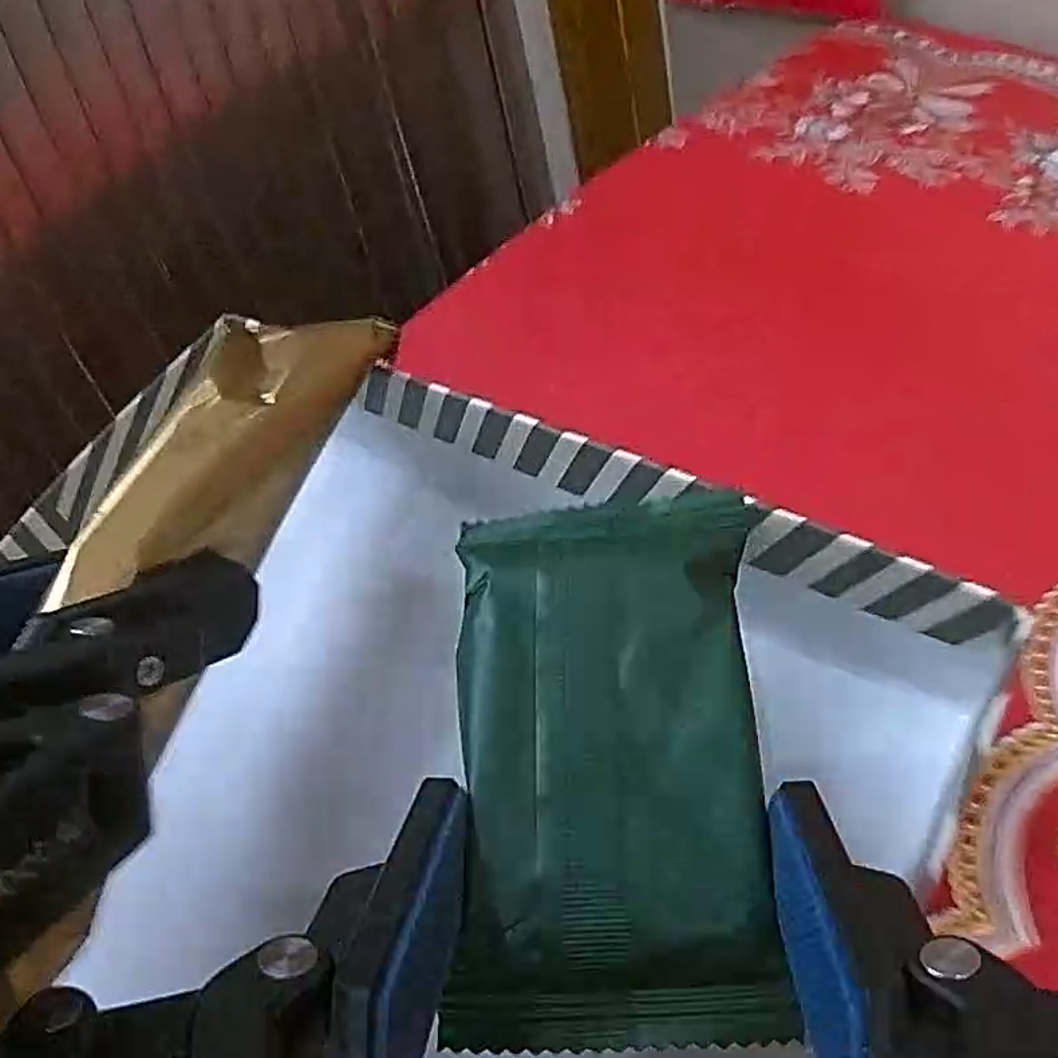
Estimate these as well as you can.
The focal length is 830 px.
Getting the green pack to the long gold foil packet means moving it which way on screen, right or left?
left
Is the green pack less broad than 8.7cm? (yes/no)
Yes
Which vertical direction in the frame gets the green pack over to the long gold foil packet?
up
